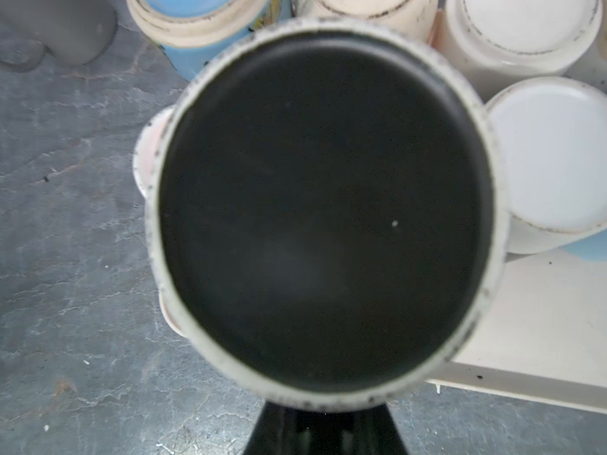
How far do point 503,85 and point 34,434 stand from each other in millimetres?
410

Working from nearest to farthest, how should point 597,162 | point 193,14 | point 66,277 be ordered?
1. point 597,162
2. point 193,14
3. point 66,277

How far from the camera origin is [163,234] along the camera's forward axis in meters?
0.063

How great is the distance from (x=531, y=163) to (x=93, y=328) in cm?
32.0

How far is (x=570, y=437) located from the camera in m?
0.184

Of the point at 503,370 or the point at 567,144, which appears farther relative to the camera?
the point at 503,370

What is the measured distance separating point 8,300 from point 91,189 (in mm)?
112

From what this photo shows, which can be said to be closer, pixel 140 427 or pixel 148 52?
pixel 140 427

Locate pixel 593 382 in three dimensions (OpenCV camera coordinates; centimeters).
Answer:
(19.2, 9.6, 18.2)

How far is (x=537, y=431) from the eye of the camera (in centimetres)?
18.8

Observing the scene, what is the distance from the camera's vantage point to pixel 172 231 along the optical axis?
63 mm

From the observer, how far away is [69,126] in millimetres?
290

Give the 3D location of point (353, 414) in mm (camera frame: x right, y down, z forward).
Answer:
(12, 39, 67)

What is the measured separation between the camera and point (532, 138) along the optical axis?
115mm

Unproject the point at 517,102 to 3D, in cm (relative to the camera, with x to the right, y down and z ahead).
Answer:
(9.4, -5.2, 11.8)

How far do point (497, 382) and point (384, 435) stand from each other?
0.598ft

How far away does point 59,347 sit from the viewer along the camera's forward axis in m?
0.258

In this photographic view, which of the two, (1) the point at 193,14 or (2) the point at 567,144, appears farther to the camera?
(1) the point at 193,14

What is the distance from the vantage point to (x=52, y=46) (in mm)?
272

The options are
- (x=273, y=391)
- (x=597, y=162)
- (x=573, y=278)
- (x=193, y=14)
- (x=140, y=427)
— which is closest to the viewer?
(x=273, y=391)

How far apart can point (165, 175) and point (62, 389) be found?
0.284 m

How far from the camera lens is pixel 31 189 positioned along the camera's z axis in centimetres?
28.7

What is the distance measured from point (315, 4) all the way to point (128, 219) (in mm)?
221
